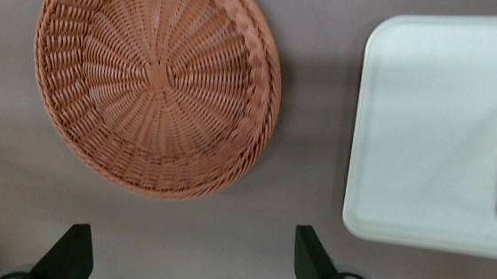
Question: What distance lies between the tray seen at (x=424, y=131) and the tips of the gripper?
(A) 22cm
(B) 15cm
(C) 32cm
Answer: (C)

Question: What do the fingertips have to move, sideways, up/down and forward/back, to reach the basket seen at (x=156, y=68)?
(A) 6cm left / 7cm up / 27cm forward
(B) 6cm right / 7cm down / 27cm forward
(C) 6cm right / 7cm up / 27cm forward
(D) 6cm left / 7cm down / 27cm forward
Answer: (A)

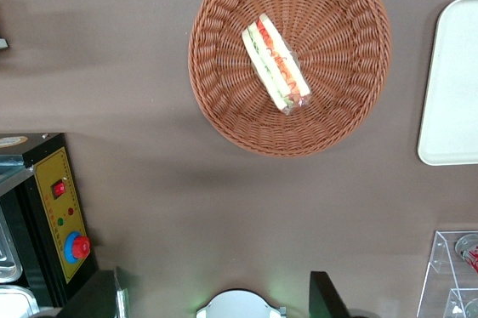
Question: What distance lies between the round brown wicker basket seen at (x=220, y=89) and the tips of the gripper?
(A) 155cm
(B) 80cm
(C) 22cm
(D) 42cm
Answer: (D)

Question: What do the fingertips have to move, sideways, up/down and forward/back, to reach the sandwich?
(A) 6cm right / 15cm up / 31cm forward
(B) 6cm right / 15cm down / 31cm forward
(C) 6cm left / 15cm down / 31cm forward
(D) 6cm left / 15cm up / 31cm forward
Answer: (A)

